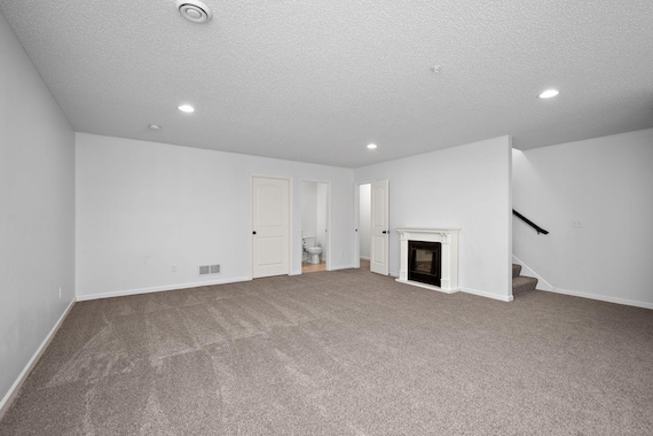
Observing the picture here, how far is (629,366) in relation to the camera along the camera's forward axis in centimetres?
242

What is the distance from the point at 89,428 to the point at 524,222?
20.8 feet

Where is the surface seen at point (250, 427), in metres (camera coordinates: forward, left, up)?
(1.81, 0.44, -1.23)

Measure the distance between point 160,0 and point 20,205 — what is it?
1.89m

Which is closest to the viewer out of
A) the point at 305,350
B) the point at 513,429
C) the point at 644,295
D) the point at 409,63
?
the point at 513,429

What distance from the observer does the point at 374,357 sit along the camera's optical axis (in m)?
2.67

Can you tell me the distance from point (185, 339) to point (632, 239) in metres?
6.18

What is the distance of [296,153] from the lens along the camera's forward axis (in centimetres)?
586

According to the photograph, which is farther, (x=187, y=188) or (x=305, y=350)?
(x=187, y=188)

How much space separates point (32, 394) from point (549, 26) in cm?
433

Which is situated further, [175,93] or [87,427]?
[175,93]

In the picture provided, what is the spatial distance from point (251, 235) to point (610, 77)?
5.68m

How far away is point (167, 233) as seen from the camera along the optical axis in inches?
212

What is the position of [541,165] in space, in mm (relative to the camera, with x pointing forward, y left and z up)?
(5217, -3880, 941)

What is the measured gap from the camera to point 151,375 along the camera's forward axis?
7.99 feet

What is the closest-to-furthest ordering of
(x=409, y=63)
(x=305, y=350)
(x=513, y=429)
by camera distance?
(x=513, y=429)
(x=409, y=63)
(x=305, y=350)

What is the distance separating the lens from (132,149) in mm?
5093

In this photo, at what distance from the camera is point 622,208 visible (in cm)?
435

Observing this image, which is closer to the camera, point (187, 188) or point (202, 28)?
point (202, 28)

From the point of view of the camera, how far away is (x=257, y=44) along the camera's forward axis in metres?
2.21

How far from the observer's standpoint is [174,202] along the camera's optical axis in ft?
17.9

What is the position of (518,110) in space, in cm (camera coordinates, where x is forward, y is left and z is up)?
(345, -229, 128)

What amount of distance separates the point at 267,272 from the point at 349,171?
323 cm
